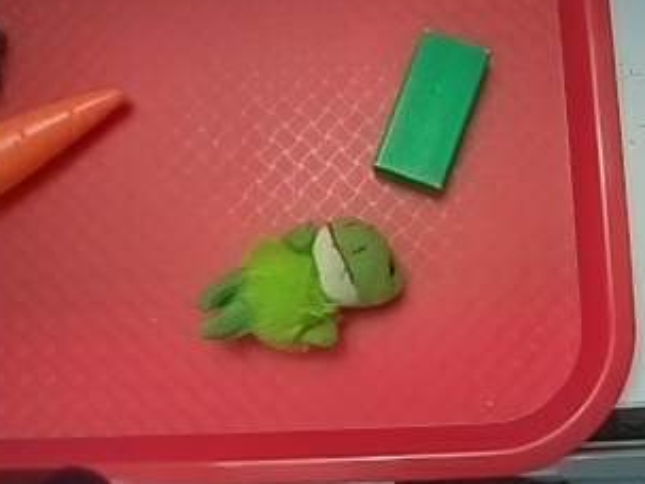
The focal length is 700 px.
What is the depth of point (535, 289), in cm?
29.1
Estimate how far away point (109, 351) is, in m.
0.292
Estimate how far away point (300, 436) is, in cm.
28.6
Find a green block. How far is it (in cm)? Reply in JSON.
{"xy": [436, 111], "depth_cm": 28.6}
